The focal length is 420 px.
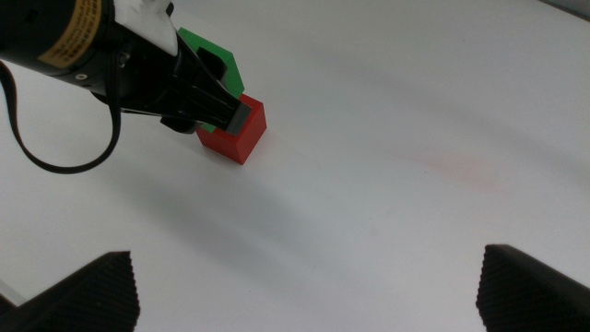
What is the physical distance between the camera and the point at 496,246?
111 millimetres

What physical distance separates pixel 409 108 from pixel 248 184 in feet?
0.626

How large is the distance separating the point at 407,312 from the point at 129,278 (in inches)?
12.48

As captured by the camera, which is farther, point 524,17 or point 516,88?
point 524,17

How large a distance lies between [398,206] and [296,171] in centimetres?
10.7

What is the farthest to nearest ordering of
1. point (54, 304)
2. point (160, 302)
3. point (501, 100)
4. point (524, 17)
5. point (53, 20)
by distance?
point (524, 17), point (501, 100), point (160, 302), point (53, 20), point (54, 304)

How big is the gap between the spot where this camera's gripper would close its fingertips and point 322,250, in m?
0.283

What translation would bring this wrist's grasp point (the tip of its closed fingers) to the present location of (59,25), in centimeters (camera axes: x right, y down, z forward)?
(-11.1, -9.3, 6.6)

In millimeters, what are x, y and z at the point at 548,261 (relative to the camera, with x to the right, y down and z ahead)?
(235, 90, 390)

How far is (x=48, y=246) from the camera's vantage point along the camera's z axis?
1.316ft

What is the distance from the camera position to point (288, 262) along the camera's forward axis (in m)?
0.393

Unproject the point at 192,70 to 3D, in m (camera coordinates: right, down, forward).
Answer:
(-0.065, -0.059, 0.262)

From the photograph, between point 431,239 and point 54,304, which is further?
point 431,239

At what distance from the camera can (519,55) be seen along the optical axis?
1.549 ft

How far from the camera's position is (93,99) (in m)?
0.456

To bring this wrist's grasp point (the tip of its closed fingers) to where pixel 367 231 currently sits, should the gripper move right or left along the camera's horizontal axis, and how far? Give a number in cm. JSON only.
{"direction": "right", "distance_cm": 6.3}

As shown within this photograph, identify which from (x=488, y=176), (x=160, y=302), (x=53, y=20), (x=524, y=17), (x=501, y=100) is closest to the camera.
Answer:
(x=53, y=20)

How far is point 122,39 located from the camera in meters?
0.216

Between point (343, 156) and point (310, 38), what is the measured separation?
5.97 inches

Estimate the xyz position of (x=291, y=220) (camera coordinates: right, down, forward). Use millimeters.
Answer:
(-4, 55, 407)

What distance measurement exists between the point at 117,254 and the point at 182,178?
0.321 meters

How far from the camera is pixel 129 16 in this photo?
0.215 m

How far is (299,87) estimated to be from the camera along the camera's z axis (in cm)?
46.0

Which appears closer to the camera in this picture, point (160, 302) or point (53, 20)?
point (53, 20)

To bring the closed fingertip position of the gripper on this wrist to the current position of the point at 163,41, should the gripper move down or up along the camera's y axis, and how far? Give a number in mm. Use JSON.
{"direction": "up", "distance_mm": 101}

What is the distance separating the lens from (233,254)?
39.6 cm

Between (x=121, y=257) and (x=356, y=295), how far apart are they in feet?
1.006
